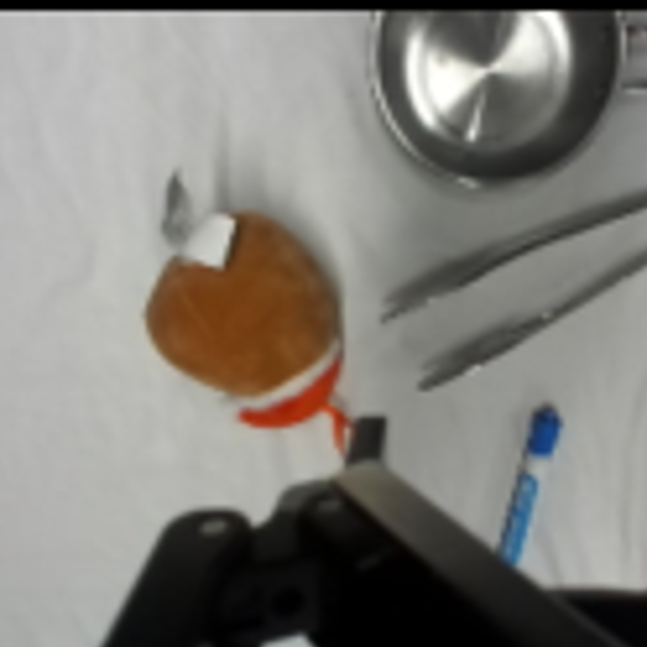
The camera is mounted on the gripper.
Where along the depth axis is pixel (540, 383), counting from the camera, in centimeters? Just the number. 40.6
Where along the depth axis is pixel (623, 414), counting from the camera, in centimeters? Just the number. 40.2
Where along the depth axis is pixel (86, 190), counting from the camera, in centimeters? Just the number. 42.5
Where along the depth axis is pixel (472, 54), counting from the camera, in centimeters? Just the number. 36.7
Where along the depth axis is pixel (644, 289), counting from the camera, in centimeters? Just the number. 38.2
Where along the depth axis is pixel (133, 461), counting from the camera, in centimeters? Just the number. 46.3
